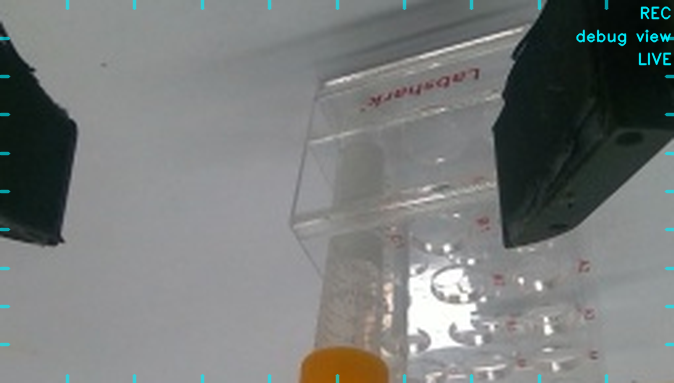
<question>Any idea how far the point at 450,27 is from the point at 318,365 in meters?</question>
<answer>0.121</answer>
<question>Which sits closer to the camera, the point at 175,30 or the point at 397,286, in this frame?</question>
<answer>point at 397,286</answer>
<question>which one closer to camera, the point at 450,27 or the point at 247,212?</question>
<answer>point at 450,27</answer>
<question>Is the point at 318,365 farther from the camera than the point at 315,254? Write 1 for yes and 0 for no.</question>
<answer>0</answer>
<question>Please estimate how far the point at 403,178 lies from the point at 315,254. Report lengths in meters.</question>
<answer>0.034</answer>
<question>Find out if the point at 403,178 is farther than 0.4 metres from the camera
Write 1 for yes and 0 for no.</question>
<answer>0</answer>
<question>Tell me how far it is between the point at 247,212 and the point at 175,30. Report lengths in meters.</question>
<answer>0.088</answer>
